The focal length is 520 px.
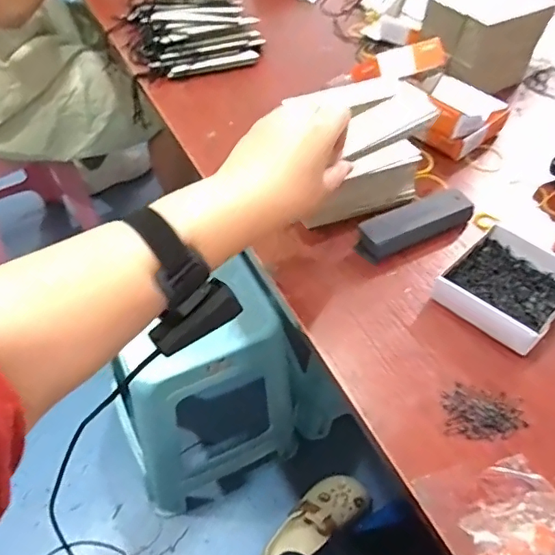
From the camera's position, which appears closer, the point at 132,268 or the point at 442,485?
the point at 132,268

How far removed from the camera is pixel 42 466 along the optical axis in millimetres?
1062

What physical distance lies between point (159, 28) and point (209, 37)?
0.238 feet

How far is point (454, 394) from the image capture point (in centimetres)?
42.5

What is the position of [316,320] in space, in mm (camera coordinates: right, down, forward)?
(35, 39, 464)

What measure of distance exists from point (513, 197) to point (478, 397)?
289 mm

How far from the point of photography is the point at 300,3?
0.956 m

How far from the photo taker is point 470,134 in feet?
2.071

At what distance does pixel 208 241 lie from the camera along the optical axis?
13.47 inches

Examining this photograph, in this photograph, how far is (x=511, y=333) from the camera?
1.461 ft

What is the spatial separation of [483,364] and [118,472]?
913 mm

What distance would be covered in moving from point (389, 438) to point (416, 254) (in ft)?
0.666

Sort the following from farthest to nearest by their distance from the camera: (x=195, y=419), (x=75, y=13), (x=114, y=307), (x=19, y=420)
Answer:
(x=75, y=13)
(x=195, y=419)
(x=114, y=307)
(x=19, y=420)

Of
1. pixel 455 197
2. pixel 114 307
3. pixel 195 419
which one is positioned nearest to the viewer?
pixel 114 307

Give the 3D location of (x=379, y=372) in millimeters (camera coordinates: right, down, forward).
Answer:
(88, 82, 439)

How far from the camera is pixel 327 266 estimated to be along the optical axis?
51.2 cm

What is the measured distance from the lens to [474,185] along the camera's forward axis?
2.044 ft

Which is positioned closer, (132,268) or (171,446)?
(132,268)

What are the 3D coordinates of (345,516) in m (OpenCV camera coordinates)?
(0.139, 0.490, 1.030)

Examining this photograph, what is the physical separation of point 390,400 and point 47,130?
0.915m

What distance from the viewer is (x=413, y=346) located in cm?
46.0

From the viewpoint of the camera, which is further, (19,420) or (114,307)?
(114,307)

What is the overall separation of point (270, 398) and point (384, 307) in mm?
547
